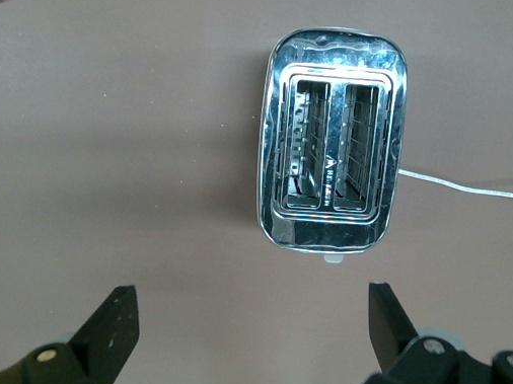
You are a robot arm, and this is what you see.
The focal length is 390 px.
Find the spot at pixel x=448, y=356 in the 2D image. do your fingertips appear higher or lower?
The fingertips are higher in the 2D image.

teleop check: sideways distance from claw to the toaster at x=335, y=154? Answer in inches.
3 in right to line up with the toaster at x=335, y=154.

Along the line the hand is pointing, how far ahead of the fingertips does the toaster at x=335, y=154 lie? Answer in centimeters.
Something like 27 cm.

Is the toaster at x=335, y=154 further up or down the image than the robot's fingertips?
The toaster at x=335, y=154 is further up in the image.

